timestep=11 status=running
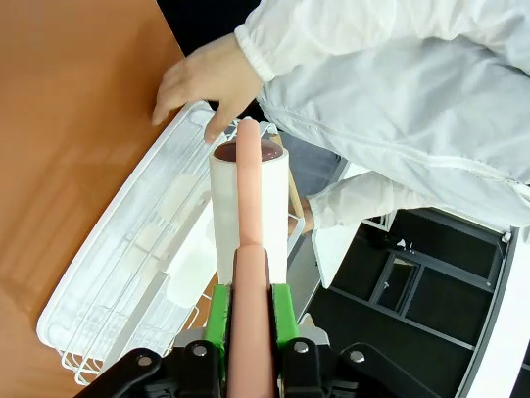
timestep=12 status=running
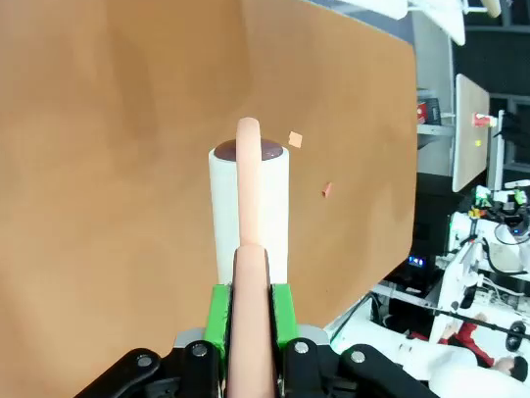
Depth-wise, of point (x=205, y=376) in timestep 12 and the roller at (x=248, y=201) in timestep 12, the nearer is point (x=205, y=376) in timestep 12.
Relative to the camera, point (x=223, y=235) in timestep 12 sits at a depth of 0.186 m.
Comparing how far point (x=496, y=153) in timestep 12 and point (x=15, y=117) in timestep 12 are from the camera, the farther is point (x=496, y=153) in timestep 12.
